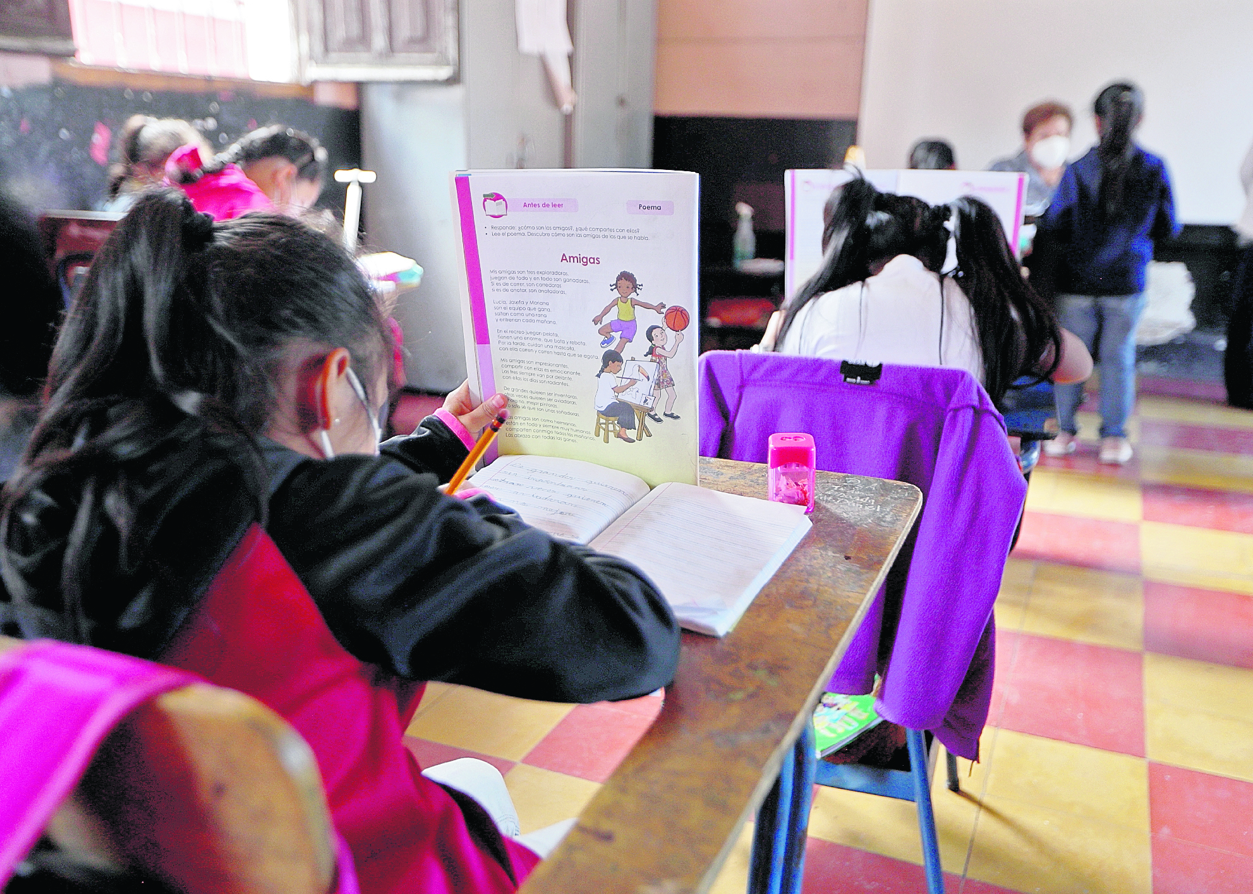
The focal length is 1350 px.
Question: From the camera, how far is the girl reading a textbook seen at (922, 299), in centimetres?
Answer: 180.6

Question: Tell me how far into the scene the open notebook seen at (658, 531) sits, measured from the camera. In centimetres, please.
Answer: 118.6

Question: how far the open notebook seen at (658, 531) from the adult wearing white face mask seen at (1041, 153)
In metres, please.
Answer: 3.168

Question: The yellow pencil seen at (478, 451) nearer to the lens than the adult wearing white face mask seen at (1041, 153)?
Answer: yep

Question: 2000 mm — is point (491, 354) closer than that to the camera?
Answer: yep

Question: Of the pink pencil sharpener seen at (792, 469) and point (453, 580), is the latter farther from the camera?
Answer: nope

